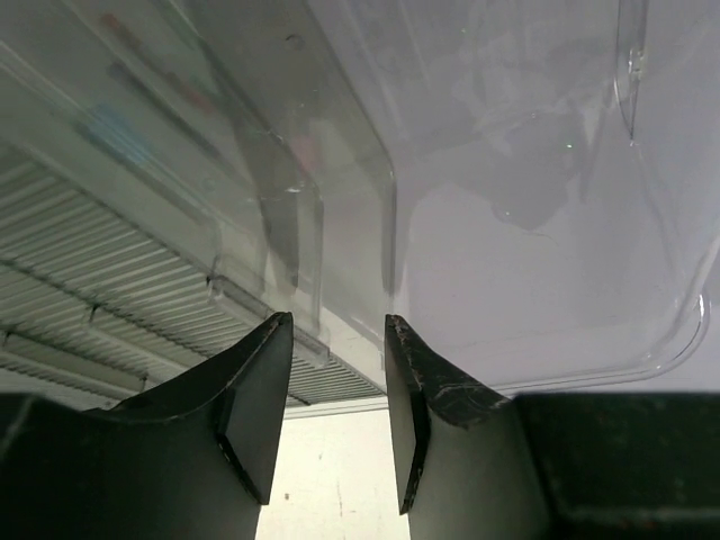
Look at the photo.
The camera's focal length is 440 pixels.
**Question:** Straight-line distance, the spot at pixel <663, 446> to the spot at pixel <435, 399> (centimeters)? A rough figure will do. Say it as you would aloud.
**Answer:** Five centimetres.

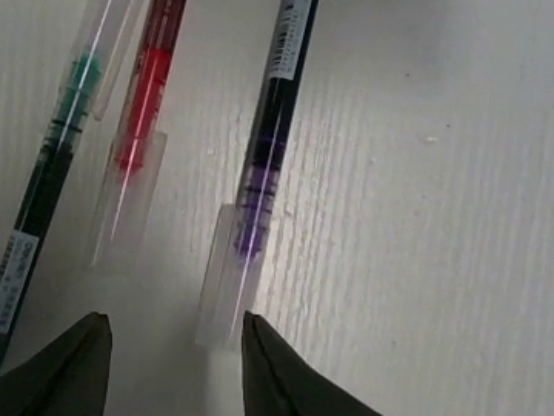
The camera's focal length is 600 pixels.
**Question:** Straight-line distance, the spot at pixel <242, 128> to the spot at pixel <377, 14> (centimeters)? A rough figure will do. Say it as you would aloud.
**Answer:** Six centimetres.

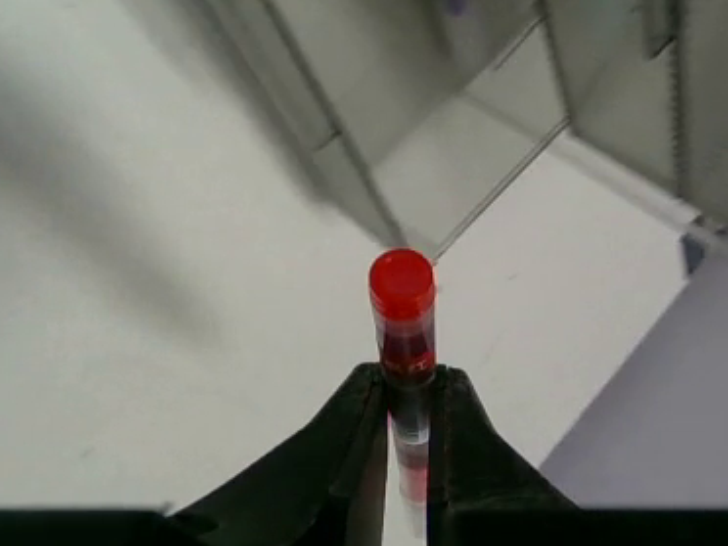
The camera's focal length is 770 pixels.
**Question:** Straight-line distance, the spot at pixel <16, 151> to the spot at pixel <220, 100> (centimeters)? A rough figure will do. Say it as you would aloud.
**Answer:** Six centimetres.

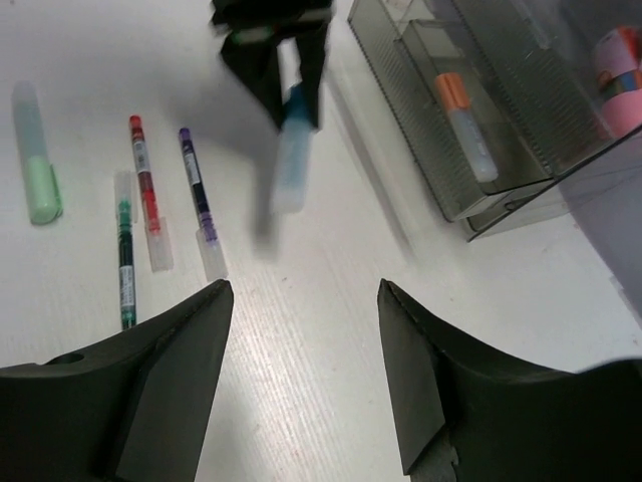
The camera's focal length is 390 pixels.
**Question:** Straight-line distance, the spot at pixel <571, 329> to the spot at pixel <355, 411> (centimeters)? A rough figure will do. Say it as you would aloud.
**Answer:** Twenty-five centimetres.

